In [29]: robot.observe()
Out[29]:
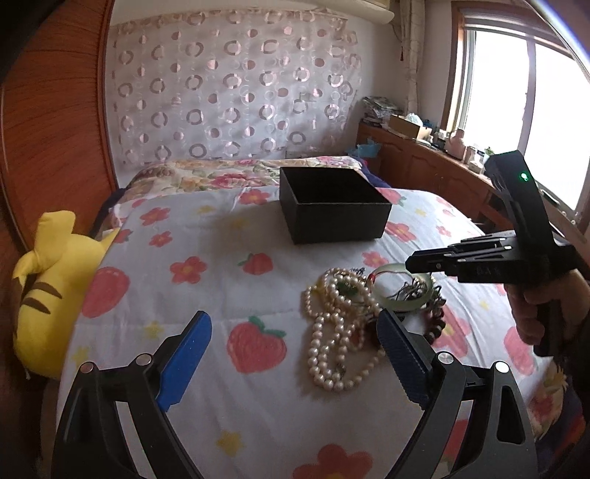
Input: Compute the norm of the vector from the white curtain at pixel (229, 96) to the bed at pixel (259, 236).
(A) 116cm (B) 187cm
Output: (B)
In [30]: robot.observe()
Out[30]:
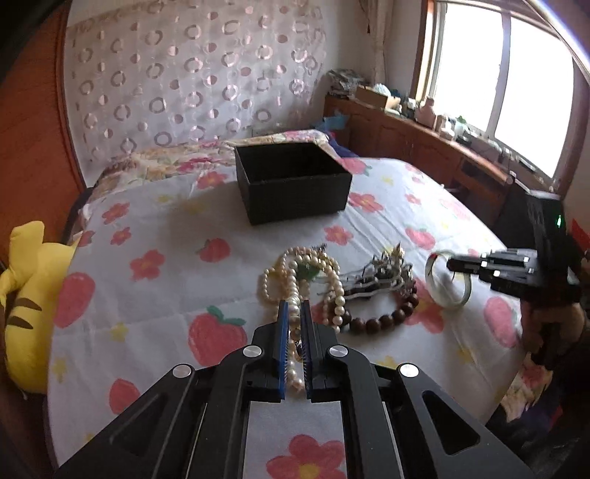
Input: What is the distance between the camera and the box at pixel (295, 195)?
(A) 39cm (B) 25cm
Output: (B)
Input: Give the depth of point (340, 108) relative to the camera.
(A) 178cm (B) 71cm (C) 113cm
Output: (A)
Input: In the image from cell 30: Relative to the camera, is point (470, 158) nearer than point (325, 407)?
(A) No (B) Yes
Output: (A)
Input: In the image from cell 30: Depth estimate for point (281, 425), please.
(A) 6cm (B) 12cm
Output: (B)
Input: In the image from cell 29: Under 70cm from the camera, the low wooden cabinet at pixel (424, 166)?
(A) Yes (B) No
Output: (B)
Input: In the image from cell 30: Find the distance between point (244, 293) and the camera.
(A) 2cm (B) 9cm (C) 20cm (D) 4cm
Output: (C)
